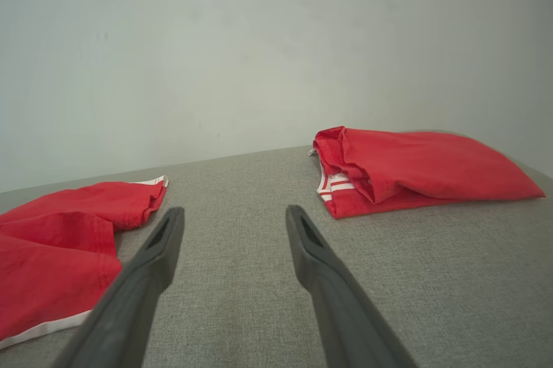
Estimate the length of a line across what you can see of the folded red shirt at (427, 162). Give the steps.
Real size ≈ 19.7 cm
Edges: (322, 174), (504, 155)
Size in pixels = √((504 − 322)² + (174 − 155)²) = 183 px
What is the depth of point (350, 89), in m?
0.514
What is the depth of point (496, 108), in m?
0.517
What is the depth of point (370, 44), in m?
0.475
